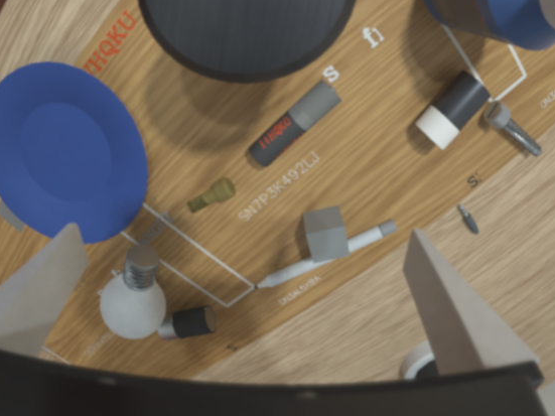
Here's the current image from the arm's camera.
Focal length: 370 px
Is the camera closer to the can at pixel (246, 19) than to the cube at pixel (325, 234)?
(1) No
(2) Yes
(2)
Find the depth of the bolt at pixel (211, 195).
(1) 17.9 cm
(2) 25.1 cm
(2)
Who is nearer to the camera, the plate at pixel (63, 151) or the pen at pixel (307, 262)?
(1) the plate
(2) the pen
(1)
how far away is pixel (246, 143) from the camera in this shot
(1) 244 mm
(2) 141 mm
(1)
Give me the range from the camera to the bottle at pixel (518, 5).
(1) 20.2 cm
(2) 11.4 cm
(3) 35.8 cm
(2)
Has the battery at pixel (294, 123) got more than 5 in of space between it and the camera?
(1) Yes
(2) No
(1)
